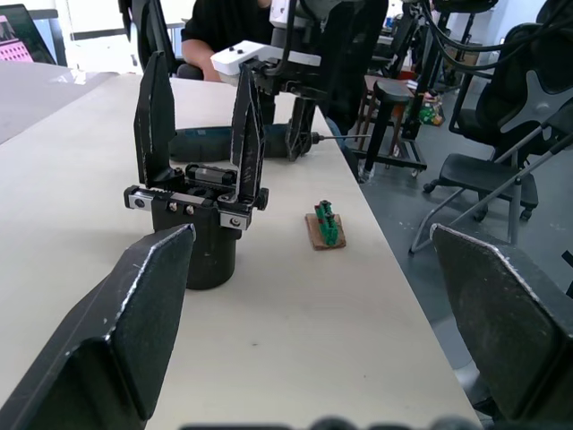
**What distance is the spot at column 231, row 348 from the camera at, in millimetres?**
Around 196 mm

**Find the distance between the seated person @ column 225, row 18 and the camera. Use millimetres.**
Around 980 mm

**Depth to the spot at column 528, row 394, please. Use millimetres.**
Around 65 mm

**dist the spot at column 296, row 42 to the spot at column 231, row 348, in millimetres?**
Around 263 mm

